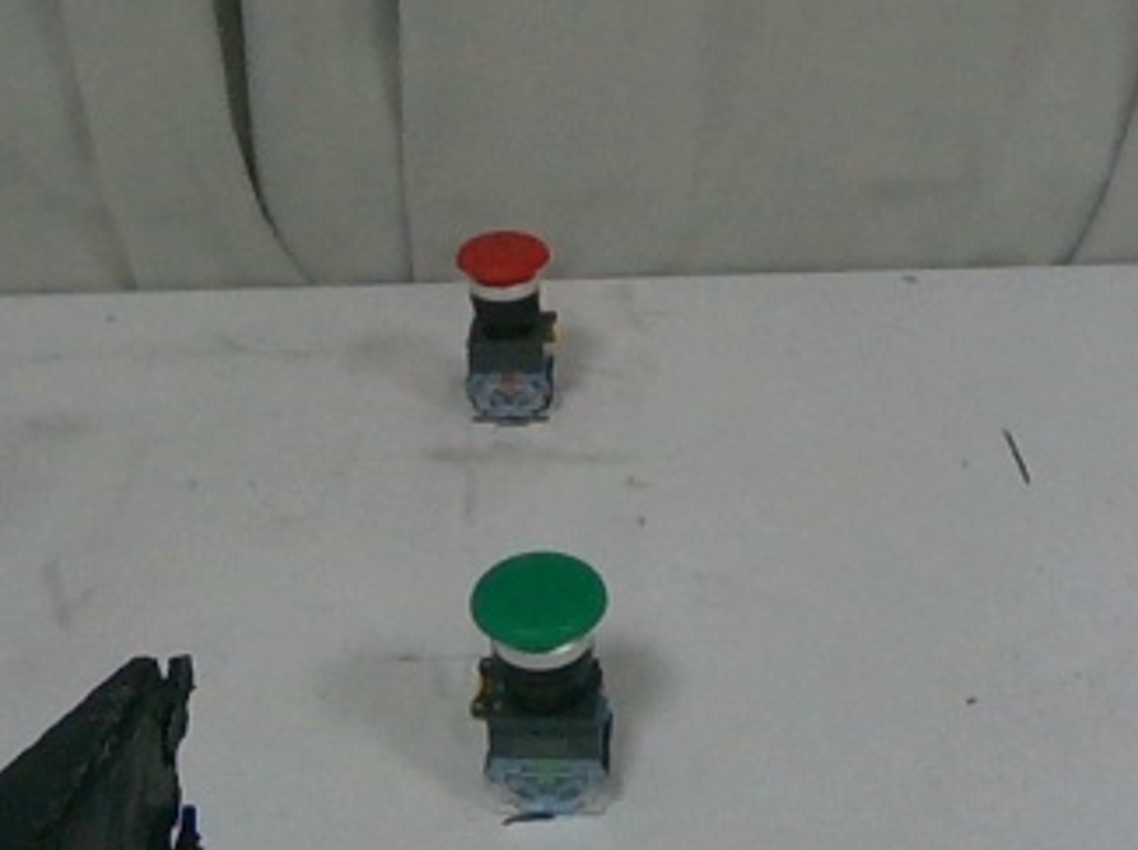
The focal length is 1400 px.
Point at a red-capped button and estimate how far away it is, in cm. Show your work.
Position in the image: (502, 257)
Edge pixels: (456, 260), (547, 260)
Size in pixels = 547 − 456 = 91 px
Real size ≈ 3.7 cm
Distance from the camera = focal length × real size / size in pixels = 1400 × 3.7 / 91 = 56.9 cm
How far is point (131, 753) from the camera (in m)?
0.091
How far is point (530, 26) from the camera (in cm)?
61.0
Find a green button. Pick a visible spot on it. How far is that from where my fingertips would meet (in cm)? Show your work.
Where the fingertips would meet: pixel (689, 666), depth ≈ 10.0 cm
Green button: pixel (533, 599), depth ≈ 38.4 cm
Ahead = object depth − fingertip depth = 38.4 − 10.0 = 28.4 cm
Right of the fingertips ≈ -2.0 cm
Down from the fingertips ≈ 4.5 cm
Straight-line distance = √(ahead² + right² + down²) = √(28.4² + (-2.0)² + 4.5²) = 28.8 cm
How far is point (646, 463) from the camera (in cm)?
56.7
